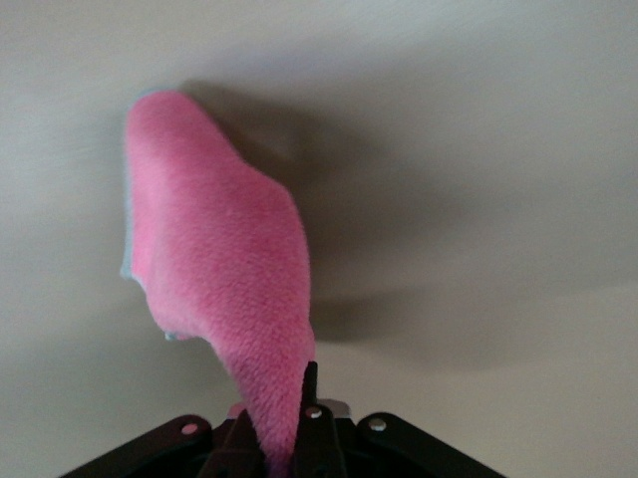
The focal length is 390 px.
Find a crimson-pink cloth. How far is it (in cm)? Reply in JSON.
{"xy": [217, 249], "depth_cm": 11.0}
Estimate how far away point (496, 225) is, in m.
0.161
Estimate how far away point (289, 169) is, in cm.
16.1
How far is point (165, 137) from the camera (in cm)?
13.1
